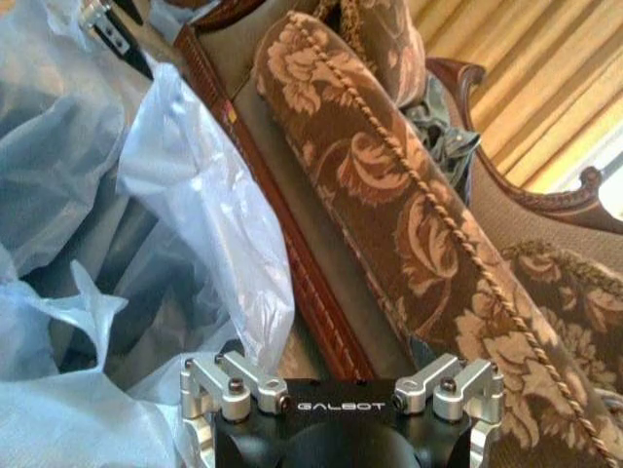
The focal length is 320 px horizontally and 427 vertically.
From the camera's point of view, which is nearer: the point at (213, 21) or the point at (547, 347)? Return JSON.
Answer: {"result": "point at (547, 347)"}
I want to know how far the point at (164, 38) is from the camera. Answer in metres. Return JSON.
Answer: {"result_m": 1.213}
Which is the more distant of the point at (508, 347) and the point at (506, 253)? Return JSON.
Answer: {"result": "point at (506, 253)"}
Check: the point at (318, 150) nearer than 0.3 m to camera? Return JSON.
Answer: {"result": false}
